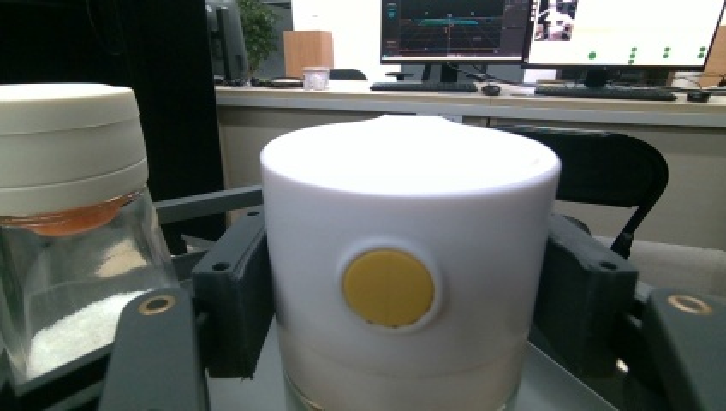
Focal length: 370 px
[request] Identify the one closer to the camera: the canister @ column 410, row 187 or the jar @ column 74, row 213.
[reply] the canister
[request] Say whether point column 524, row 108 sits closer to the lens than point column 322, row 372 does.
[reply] no
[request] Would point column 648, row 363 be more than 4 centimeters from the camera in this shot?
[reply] yes
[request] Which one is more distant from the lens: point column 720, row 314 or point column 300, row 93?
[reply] point column 300, row 93
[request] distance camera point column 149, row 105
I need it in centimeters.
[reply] 142.6 centimeters
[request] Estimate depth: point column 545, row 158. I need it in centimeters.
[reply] 7.4 centimeters
